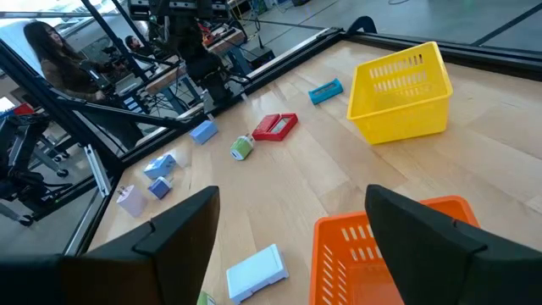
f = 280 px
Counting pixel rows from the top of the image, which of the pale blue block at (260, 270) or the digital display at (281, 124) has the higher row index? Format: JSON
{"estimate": "the pale blue block"}
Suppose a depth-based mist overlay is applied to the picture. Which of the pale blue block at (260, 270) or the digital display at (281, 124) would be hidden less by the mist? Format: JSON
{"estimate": "the pale blue block"}
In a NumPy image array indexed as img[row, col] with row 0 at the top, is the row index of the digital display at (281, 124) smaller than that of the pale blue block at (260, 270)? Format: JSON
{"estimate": "yes"}
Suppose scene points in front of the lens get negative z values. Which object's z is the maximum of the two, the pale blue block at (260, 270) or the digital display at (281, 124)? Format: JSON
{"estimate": "the pale blue block"}
